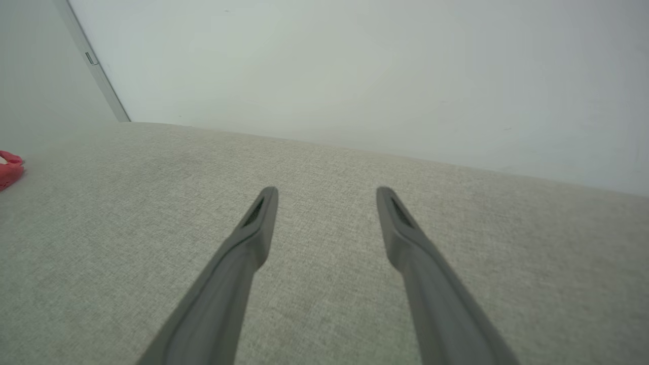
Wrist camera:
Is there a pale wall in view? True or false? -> True
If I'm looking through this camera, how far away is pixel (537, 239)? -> 16.4 cm, roughly.
